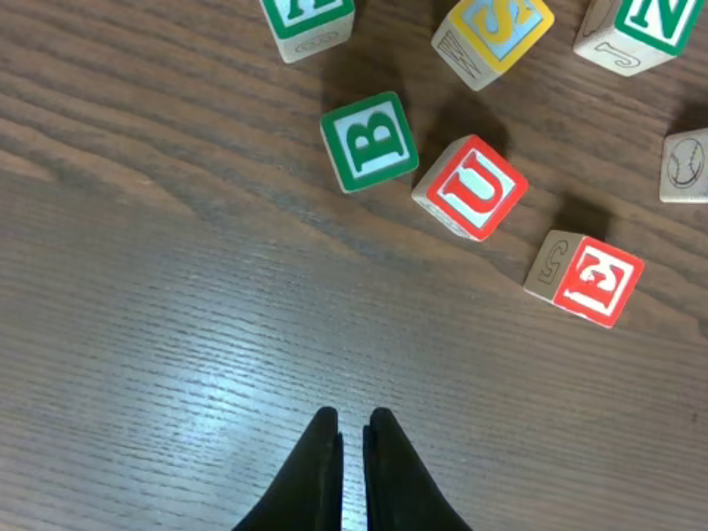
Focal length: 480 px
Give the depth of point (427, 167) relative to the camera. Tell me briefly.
Its depth is about 210 millimeters.

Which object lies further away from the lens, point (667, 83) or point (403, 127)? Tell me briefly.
Point (667, 83) is deeper.

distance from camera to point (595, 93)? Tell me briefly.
210 millimeters or so.

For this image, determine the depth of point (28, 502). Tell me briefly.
I'd estimate 220 millimeters.

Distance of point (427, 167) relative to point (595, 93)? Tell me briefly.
Somewhere around 81 millimeters.

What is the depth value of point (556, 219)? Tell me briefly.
Depth: 217 millimeters.

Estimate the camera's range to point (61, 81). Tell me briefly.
Approximately 196 millimeters.

